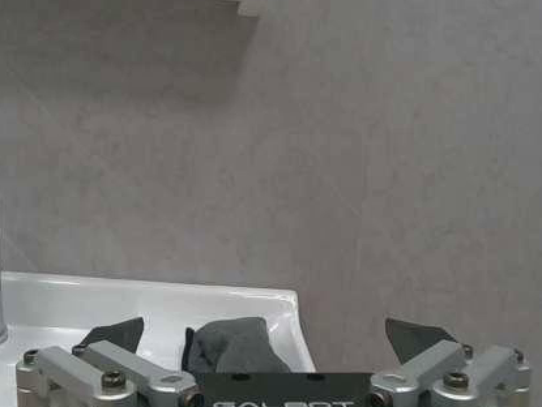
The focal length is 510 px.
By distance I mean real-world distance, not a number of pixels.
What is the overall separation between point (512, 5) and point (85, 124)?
580 mm

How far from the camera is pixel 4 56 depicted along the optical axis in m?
0.62

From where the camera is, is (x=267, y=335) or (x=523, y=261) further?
(x=523, y=261)

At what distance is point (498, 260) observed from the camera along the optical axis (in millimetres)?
754

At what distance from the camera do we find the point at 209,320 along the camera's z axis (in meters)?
0.68

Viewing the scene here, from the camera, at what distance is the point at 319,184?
702mm

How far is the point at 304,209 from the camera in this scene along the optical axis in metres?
0.71

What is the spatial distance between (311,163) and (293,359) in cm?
25.9

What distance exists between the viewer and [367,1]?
0.66m

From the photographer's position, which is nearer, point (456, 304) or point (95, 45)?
point (95, 45)

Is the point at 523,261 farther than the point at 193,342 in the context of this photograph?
Yes

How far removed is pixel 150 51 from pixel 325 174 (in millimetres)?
281

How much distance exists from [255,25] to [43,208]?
0.37 metres

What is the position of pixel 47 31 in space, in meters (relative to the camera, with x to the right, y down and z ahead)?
(-0.280, -0.216, 0.620)

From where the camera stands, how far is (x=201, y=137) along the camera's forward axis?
66.9 centimetres

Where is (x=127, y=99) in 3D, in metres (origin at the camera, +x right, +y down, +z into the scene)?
(-0.186, -0.134, 0.648)

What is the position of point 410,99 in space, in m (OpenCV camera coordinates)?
(0.186, -0.139, 0.693)

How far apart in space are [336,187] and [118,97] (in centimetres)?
31.4

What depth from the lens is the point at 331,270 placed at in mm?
730

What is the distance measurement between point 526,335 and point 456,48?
17.39 inches

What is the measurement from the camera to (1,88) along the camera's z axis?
24.66 inches
